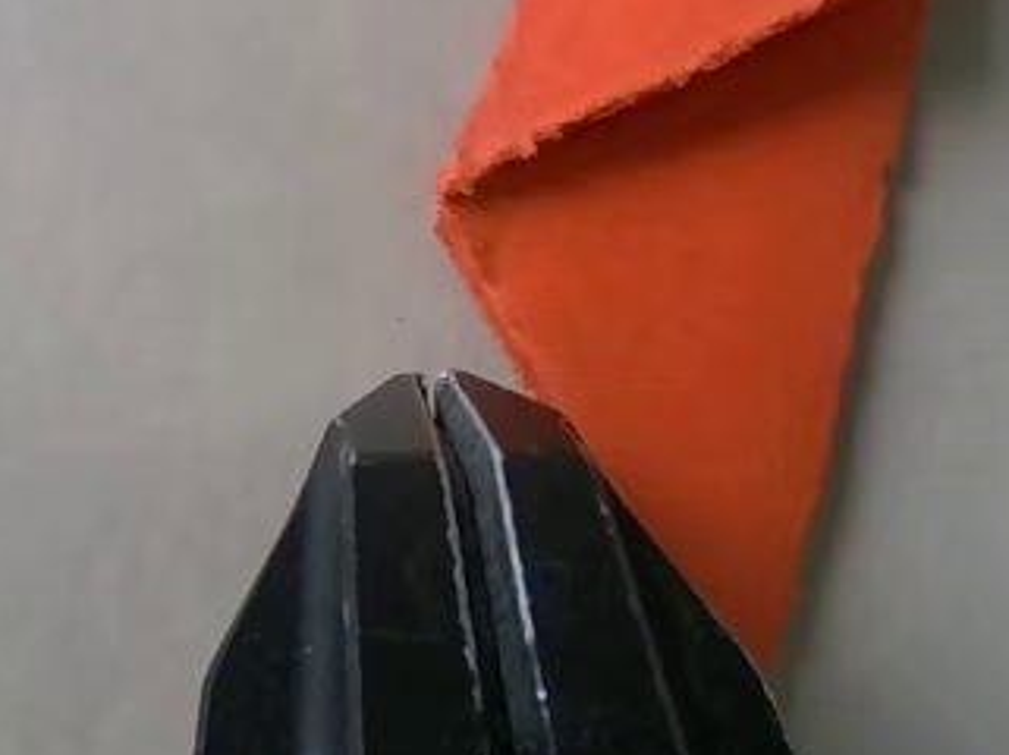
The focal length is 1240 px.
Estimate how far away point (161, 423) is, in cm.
11.1
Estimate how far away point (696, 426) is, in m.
0.102
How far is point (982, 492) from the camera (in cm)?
10.3
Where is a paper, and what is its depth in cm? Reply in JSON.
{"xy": [683, 136], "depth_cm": 11.3}
